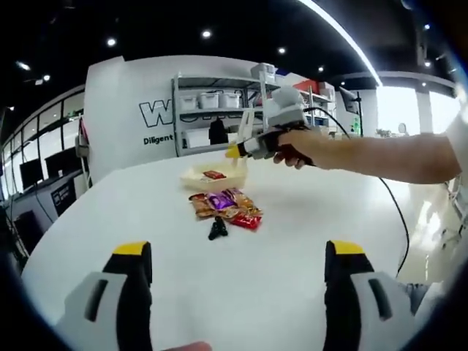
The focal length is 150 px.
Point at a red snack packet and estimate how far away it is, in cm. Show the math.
Pixel: (251, 222)
Edges: (234, 217), (259, 224)
Span in pixels = √((259 − 234)² + (224 − 217)²) = 26 px
Real span ≈ 4.2 cm
Distance = focal length × real span ÷ span in pixels = 150 × 4.2 ÷ 26 = 24.2 cm
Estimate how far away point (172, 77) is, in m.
2.161
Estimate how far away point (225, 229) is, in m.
0.217
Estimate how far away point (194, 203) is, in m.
0.298
